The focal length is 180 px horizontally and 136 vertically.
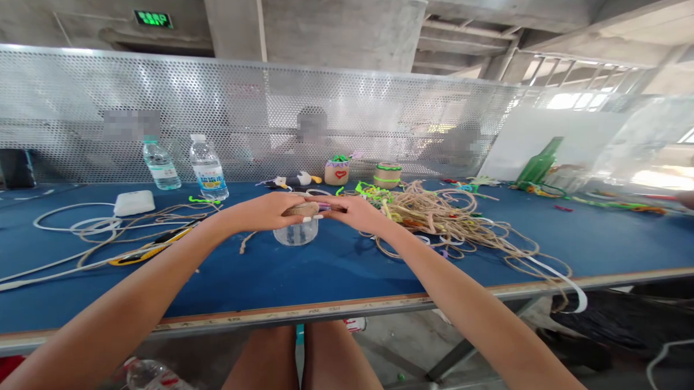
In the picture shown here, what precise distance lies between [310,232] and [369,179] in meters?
0.614

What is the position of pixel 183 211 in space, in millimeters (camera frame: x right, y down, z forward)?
(-422, 58, 421)

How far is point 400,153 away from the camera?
3.818ft

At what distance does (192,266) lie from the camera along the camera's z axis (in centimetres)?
18.8

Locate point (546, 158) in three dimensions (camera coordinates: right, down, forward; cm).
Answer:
(76.4, -18.6, 80.4)

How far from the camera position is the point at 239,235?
0.353m

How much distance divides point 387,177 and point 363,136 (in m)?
0.547

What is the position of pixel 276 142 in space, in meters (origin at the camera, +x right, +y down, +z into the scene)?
(-0.391, -0.382, 0.959)

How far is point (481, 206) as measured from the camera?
727mm

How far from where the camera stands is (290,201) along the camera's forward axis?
10.08 inches

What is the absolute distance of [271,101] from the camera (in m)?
0.907

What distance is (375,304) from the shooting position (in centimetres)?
25.0

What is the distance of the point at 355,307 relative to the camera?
0.245 m

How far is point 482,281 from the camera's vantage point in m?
0.309
